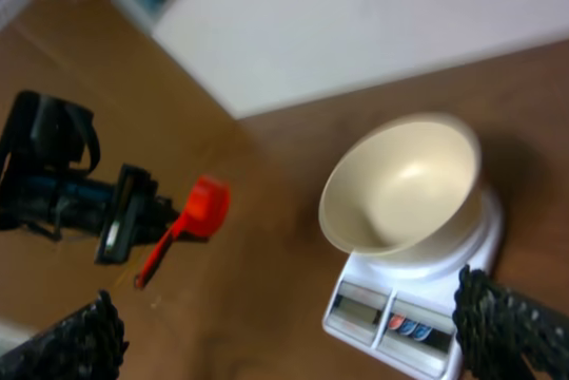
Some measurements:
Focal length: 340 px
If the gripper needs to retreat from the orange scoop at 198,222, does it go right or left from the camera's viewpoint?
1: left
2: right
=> 2: right
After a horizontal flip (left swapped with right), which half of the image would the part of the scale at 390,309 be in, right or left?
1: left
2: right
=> 1: left
